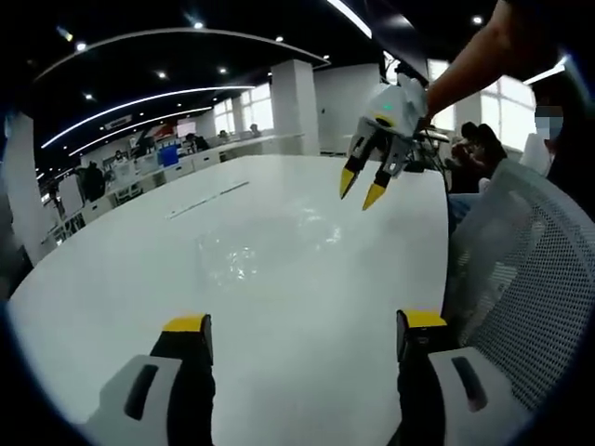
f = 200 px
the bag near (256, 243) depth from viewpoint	0.31 metres
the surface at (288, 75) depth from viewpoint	3.35 metres
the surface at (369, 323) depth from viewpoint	0.17 metres
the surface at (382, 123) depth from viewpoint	0.21 metres
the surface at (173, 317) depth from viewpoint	0.18 metres
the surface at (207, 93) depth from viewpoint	4.79 metres
